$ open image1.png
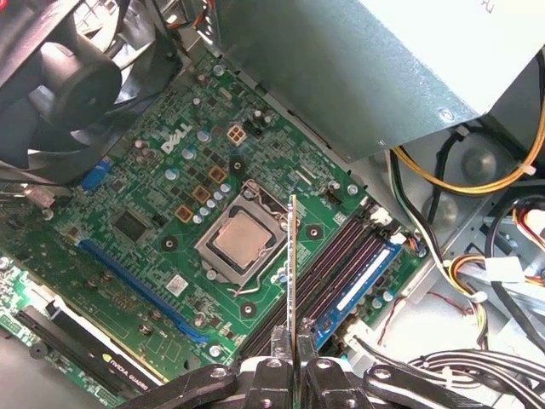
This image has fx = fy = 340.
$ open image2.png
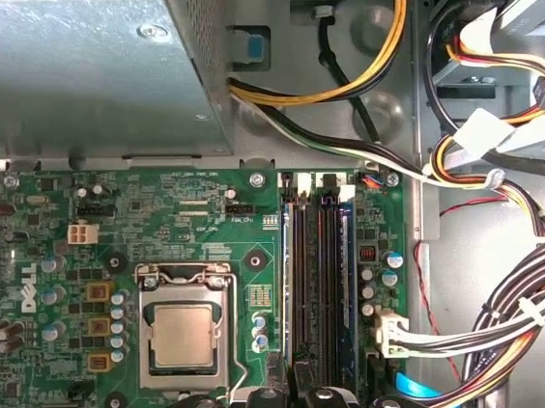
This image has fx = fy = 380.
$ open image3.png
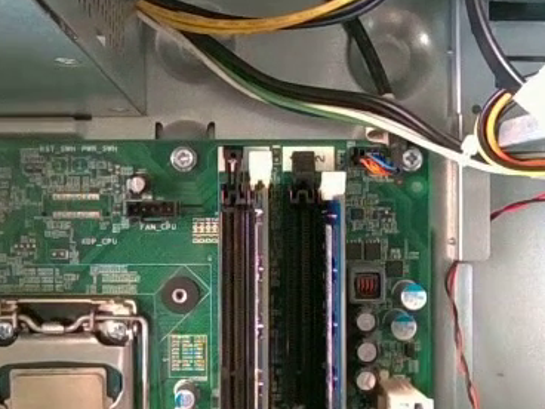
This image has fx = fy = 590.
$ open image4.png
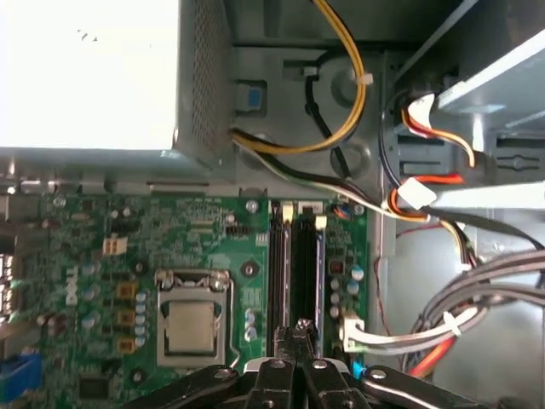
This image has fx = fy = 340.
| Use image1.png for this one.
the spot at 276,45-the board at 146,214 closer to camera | The spot at 276,45 |
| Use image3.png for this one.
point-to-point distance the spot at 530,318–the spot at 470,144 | 74 millimeters |
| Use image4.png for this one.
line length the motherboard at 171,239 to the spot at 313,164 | 113 millimeters |
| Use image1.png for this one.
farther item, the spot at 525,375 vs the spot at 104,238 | The spot at 104,238 |
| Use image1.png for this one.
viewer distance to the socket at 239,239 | 244 millimeters |
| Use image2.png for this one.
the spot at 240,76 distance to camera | 221 millimeters |
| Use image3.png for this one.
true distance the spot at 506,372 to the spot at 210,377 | 104 millimeters |
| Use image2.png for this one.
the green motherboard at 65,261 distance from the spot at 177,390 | 91 millimeters |
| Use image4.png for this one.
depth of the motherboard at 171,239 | 231 millimeters |
